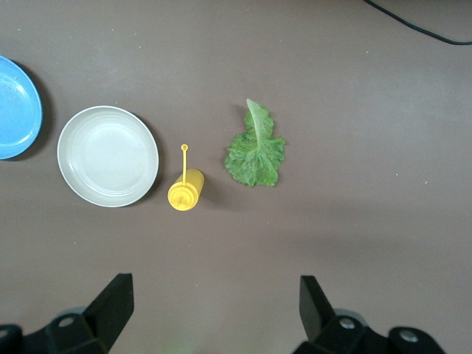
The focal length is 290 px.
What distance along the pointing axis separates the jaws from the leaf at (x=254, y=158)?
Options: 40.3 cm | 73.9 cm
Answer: 40.3 cm
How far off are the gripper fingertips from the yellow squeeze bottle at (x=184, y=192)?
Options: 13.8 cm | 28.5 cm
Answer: 28.5 cm
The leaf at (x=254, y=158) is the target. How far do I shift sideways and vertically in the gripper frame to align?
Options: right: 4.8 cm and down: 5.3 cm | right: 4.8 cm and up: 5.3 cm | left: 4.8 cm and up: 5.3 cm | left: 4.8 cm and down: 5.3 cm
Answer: right: 4.8 cm and up: 5.3 cm
